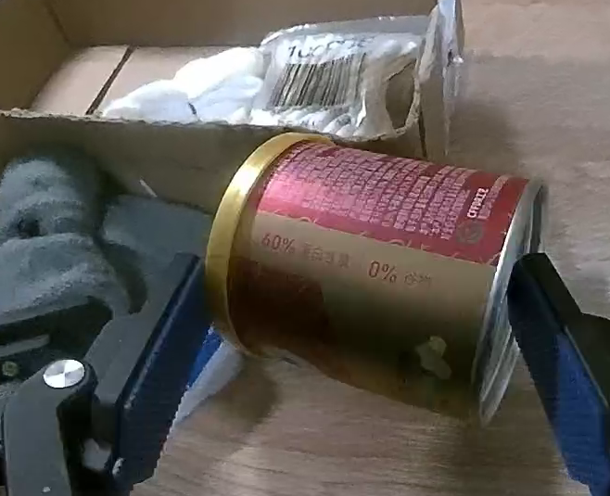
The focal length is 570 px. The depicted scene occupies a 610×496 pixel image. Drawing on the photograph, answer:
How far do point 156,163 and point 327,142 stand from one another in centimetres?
9.3

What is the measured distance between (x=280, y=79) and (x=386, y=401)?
12.8cm

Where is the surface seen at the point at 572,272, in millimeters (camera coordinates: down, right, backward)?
(12, 91, -184)

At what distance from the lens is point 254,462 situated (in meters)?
0.181

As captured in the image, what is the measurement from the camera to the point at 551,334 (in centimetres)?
9.1

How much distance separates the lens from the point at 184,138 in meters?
0.177

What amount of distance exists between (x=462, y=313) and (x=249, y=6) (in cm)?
22.5

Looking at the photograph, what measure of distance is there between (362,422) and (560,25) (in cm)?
20.9

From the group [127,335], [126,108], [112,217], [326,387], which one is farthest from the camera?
[126,108]

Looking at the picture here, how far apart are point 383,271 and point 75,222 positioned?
132 millimetres

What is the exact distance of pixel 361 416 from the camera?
0.590 feet

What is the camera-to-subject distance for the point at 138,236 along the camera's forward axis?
202mm

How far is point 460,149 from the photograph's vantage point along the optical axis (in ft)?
0.738

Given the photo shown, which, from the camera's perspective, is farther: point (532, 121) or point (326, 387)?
point (532, 121)

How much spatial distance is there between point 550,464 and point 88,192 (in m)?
0.181

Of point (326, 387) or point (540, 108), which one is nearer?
point (326, 387)

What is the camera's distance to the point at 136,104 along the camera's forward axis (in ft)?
0.760

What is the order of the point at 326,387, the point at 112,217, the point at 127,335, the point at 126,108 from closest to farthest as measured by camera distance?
the point at 127,335
the point at 326,387
the point at 112,217
the point at 126,108

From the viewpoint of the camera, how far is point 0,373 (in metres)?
0.143

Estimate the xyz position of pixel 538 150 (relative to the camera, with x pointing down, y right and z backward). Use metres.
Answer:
(-0.037, 0.093, -0.214)

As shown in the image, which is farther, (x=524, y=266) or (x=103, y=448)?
(x=524, y=266)

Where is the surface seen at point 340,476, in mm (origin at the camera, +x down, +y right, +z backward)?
(73, 9, -171)

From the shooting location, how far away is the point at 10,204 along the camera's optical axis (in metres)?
0.193
